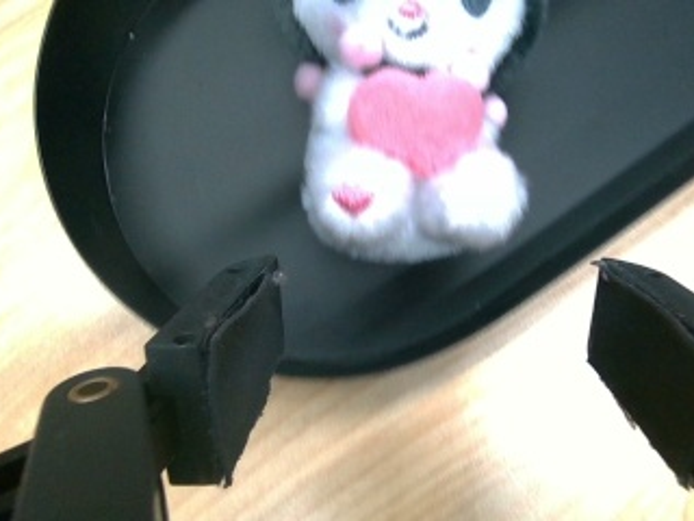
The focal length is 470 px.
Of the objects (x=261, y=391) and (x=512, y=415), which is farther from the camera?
(x=512, y=415)

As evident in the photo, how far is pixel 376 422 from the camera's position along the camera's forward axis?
0.149m

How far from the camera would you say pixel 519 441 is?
0.475 ft

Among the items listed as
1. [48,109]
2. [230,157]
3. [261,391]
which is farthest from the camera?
[230,157]

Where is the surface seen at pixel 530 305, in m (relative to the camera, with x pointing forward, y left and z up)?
(0.149, -0.060, -0.015)

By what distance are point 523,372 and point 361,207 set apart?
3.22 inches

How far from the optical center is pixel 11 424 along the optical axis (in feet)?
0.513

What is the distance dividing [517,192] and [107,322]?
131 millimetres

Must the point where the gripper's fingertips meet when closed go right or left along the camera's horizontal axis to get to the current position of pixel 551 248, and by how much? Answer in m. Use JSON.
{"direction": "right", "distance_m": 0.045}

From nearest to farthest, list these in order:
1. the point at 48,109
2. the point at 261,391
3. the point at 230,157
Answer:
the point at 261,391 → the point at 48,109 → the point at 230,157

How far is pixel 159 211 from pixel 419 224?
0.298 ft

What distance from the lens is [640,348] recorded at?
0.077 metres

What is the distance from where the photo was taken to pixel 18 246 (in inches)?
6.36

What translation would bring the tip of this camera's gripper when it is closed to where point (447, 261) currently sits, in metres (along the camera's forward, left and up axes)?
(0.038, -0.012, 0.007)

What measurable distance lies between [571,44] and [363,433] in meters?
0.148

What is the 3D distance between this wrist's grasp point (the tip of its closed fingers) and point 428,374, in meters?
0.047

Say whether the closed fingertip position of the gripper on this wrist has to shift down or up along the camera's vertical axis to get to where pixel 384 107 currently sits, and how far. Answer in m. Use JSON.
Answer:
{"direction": "up", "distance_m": 0.044}

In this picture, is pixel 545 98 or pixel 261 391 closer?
pixel 261 391

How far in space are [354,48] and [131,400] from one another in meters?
0.089

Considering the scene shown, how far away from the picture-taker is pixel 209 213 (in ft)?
0.514

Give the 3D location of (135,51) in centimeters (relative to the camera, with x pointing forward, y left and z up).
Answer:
(16.2, 6.9, 6.9)

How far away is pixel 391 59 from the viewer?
11.3cm

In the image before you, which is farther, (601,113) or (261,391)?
(601,113)

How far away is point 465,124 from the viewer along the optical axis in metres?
0.109

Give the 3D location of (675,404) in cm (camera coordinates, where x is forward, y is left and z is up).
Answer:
(6.9, -5.2, -2.3)

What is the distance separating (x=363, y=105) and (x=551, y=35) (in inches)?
3.52

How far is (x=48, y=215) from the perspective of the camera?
0.162 m
